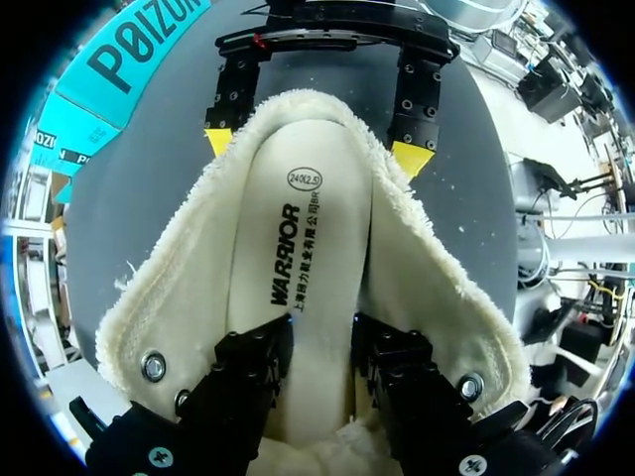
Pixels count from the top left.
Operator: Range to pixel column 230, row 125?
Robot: Estimated at 95 millimetres.
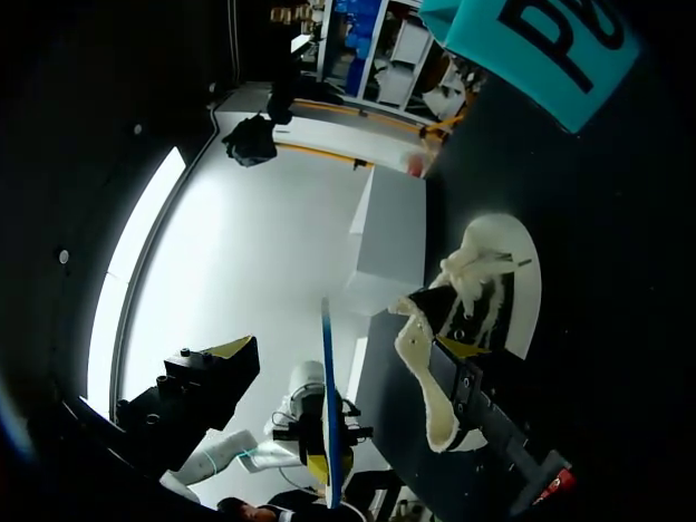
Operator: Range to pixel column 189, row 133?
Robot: Estimated at 1813 millimetres.
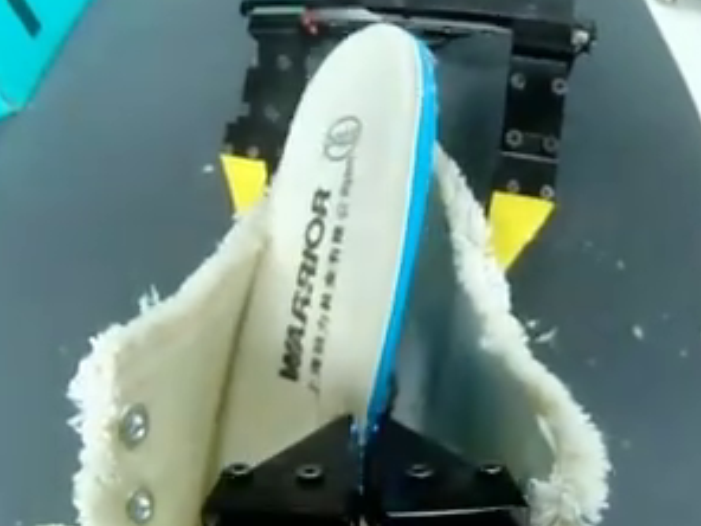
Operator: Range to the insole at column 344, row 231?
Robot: Estimated at 119 millimetres.
